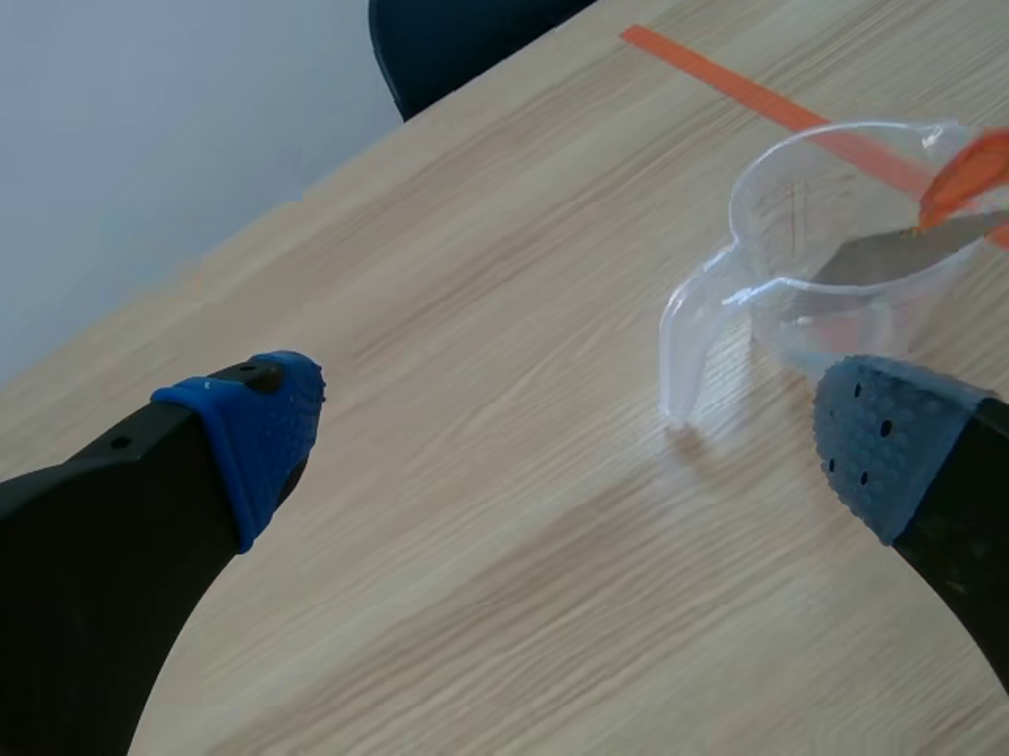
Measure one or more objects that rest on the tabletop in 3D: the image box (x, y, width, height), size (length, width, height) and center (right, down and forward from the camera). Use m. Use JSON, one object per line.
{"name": "clear plastic measuring cup", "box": [659, 121, 322, 301], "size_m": [0.128, 0.091, 0.087], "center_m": [0.134, -0.044, 0.284]}

